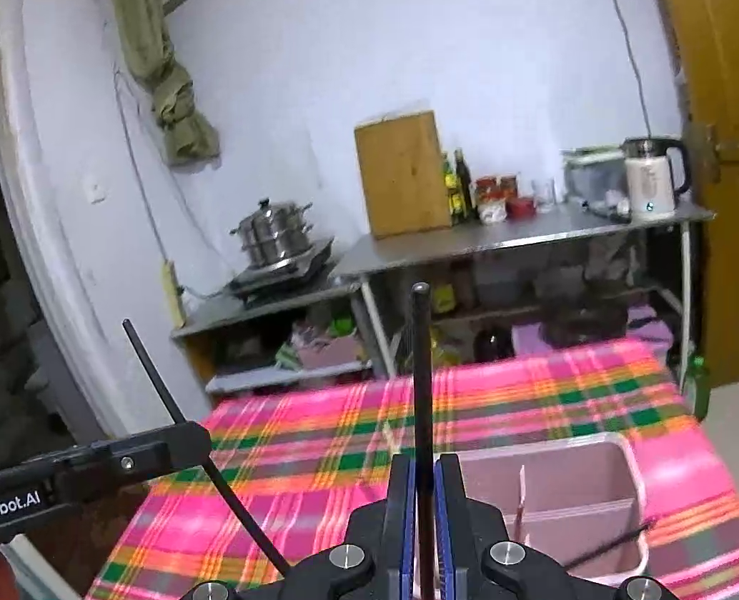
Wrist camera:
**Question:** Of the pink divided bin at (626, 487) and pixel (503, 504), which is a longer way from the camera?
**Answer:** pixel (503, 504)

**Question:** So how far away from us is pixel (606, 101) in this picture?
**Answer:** 136.5 cm

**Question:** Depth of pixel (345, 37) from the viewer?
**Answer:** 150.1 cm

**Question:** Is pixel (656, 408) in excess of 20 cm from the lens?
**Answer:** yes

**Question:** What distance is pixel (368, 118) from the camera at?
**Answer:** 160.3 cm

